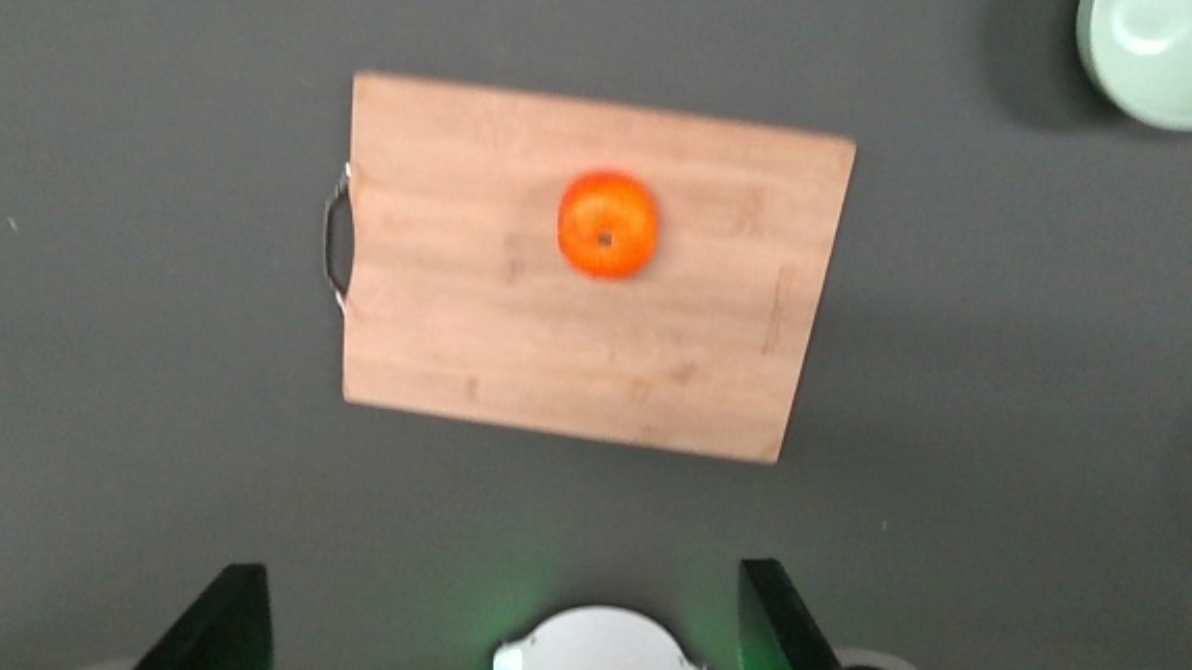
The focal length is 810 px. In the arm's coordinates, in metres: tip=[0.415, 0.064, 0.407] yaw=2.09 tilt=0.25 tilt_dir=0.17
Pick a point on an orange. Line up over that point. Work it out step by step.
Orange: pixel (608, 212)
Going straight down, the gripper lands at: (588, 233)
Offset right in the image ≈ 0.012 m
Offset up in the image ≈ 0.013 m
Image right, in the arm's axes = (cos(yaw), sin(yaw)) = (cos(2.09), sin(2.09)) = (-0.496, 0.868)
Image up, in the arm's axes = (-sin(yaw), cos(yaw)) = (-0.868, -0.496)
Move = offset right * image right + offset up * image up = 0.012 * (-0.496, 0.868) + 0.013 * (-0.868, -0.496) = (-0.017, 0.004) m
Goal = tip + move = (0.415, 0.064) + (-0.017, 0.004) = (0.398, 0.068) m
Distance to move = sqrt((-0.017)^2 + 0.004^2) = 0.017 m
Lined up already (within 0.02 m)? 0.017 < 0.02, so yes
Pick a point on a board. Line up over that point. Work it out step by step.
Board: pixel (471, 320)
Going straight down, the gripper lands at: (588, 233)
Offset right in the image ≈ -0.087 m
Offset up in the image ≈ -0.077 m
Image right, in the arm's axes = (cos(yaw), sin(yaw)) = (cos(2.09), sin(2.09)) = (-0.496, 0.868)
Image up, in the arm's axes = (-sin(yaw), cos(yaw)) = (-0.868, -0.496)
Move = offset right * image right + offset up * image up = -0.087 * (-0.496, 0.868) + (-0.077) * (-0.868, -0.496) = (0.110, -0.037) m
Goal = tip + move = (0.415, 0.064) + (0.110, -0.037) = (0.525, 0.027) m
Distance to move = sqrt(0.110^2 + (-0.037)^2) = 0.116 m
Lined up already (within 0.02 m)? 0.116 >= 0.02, so no
